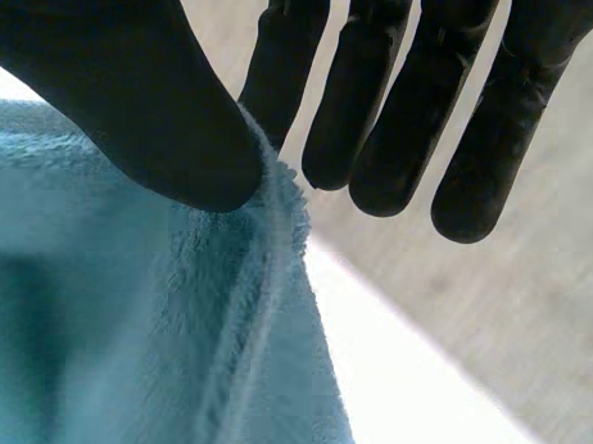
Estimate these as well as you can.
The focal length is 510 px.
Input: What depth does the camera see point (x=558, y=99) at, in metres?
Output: 0.586 metres
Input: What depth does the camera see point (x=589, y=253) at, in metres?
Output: 0.579 metres
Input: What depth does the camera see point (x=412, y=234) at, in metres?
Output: 0.675 metres
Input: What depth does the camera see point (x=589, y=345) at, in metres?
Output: 0.583 metres
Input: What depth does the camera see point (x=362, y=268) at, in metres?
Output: 0.712 metres
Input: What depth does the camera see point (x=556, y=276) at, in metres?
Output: 0.596 metres
